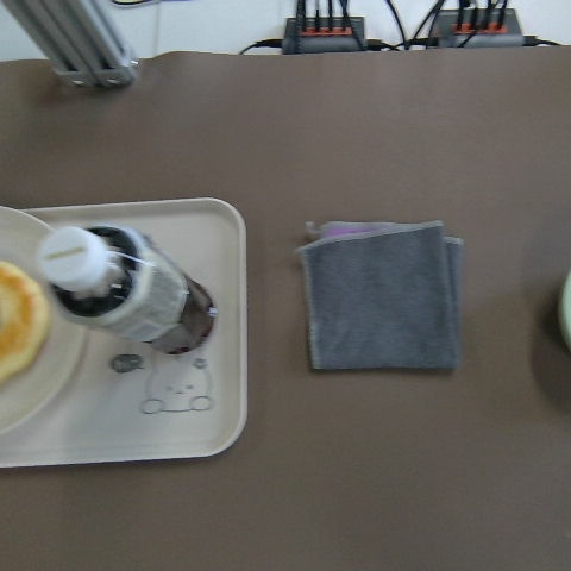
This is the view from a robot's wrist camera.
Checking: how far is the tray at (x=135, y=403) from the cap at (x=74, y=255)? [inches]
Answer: About 8 inches apart.
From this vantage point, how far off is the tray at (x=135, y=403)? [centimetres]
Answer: Roughly 47 centimetres from the viewpoint.
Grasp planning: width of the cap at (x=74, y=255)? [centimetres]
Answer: Looks like 4 centimetres.
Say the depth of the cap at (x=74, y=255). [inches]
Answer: Depth: 12 inches.
